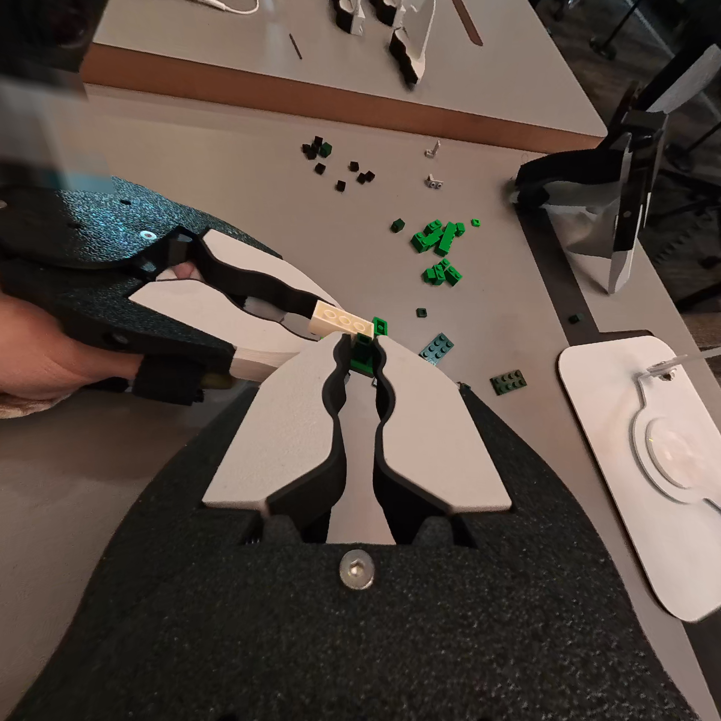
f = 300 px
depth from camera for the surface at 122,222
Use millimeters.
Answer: The depth is 124 millimeters.
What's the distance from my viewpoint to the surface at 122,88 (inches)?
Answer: Around 10.8 inches.
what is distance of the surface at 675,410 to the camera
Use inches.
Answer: Roughly 11.7 inches.
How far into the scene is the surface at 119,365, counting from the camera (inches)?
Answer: That's 4.8 inches.
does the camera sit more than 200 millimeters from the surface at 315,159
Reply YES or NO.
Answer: YES
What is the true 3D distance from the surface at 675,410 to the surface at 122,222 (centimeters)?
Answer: About 45.6 centimeters apart.
